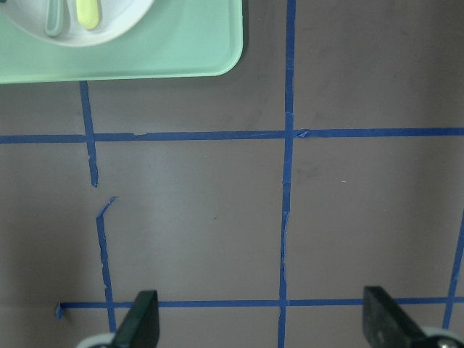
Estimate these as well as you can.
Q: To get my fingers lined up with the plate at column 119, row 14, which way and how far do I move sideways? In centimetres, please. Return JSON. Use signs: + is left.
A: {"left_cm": 14.0}
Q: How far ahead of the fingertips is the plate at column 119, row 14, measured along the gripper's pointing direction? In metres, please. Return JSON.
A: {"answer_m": 0.234}
